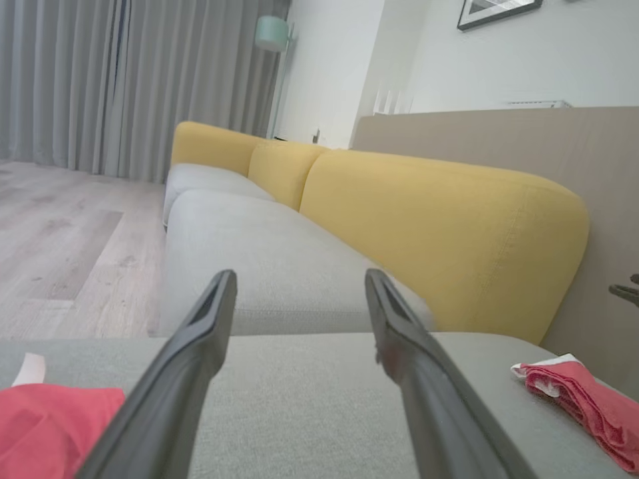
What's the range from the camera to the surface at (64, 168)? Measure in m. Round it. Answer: It's about 2.87 metres away.
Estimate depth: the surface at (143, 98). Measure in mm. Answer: It's roughly 3006 millimetres from the lens.
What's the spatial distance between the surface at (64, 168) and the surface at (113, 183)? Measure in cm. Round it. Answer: Estimated: 59 centimetres.
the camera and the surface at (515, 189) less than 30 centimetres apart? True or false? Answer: false
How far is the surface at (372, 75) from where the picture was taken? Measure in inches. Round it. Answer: It's about 73 inches away.
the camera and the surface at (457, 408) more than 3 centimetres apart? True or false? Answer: true
